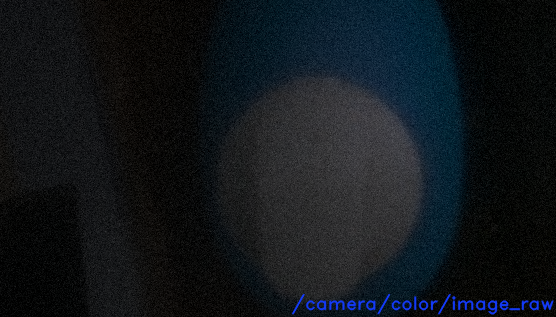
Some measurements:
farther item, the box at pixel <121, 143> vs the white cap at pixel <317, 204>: the box
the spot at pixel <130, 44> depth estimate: 0.151 meters
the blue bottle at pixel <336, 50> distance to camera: 0.117 meters
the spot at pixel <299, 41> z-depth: 0.120 meters
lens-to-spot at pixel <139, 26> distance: 0.160 meters
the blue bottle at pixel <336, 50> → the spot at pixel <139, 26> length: 0.062 meters
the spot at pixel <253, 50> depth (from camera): 0.125 meters
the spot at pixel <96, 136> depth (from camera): 0.314 meters
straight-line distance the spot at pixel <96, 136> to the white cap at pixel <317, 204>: 0.236 meters
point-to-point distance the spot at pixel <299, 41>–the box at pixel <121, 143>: 0.047 meters
